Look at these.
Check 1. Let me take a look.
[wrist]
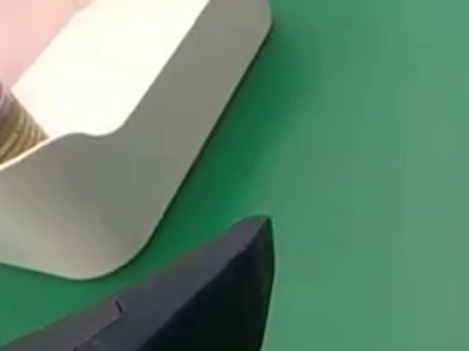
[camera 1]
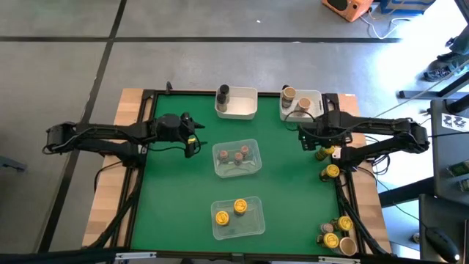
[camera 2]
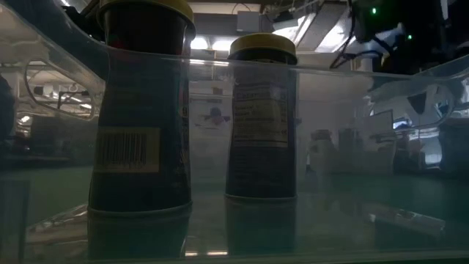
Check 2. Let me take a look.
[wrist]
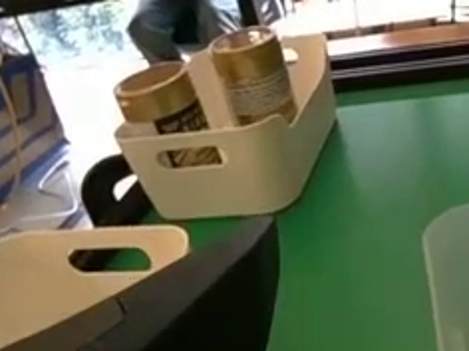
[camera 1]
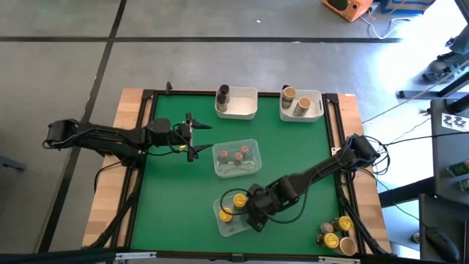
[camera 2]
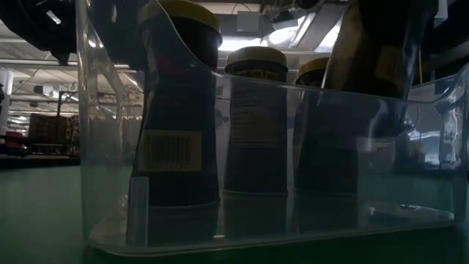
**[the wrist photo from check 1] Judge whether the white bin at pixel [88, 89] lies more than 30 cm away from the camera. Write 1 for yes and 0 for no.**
1

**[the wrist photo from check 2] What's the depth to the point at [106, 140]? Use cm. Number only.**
310.7

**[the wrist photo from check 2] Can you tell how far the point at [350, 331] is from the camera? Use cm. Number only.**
38.2

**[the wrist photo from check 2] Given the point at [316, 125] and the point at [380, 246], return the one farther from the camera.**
point at [316, 125]

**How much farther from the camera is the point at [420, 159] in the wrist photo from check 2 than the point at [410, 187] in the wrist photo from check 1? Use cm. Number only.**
25.3

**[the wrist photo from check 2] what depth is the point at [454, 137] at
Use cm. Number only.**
53.1

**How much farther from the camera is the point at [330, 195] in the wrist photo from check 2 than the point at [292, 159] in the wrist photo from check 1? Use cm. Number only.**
22.3

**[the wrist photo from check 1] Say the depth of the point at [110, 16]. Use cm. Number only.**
39.4

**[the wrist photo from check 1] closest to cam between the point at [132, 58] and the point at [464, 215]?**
point at [464, 215]

